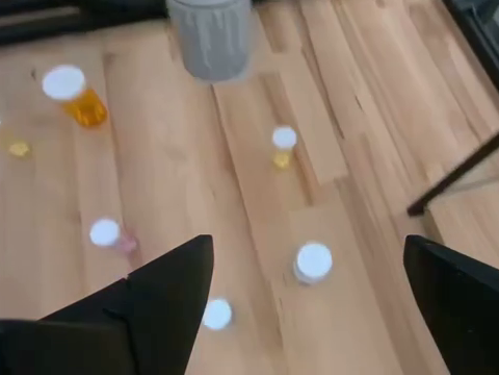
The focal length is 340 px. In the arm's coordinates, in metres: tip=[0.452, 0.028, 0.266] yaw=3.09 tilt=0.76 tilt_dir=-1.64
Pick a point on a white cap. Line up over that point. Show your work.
White cap: at (62, 83)
Spot straight below the gripper: (284, 307)
Offset right in the image: about -0.247 m
Offset up in the image: about 0.225 m
Image right, in the arm's axes = (cos(yaw), sin(yaw)) = (cos(3.09), sin(3.09)) = (-0.999, 0.052)
Image up, in the arm's axes = (-sin(yaw), cos(yaw)) = (-0.052, -0.999)
Move = offset right * image right + offset up * image up = -0.247 * (-0.999, 0.052) + 0.225 * (-0.052, -0.999) = (0.235, -0.238) m
New position = tip + move = (0.452, 0.028) + (0.235, -0.238) = (0.687, -0.210) m
Distance to move = sqrt(0.235^2 + (-0.238)^2) = 0.334 m
Lined up before moving (within 0.02 m)? 0.334 >= 0.02, so no
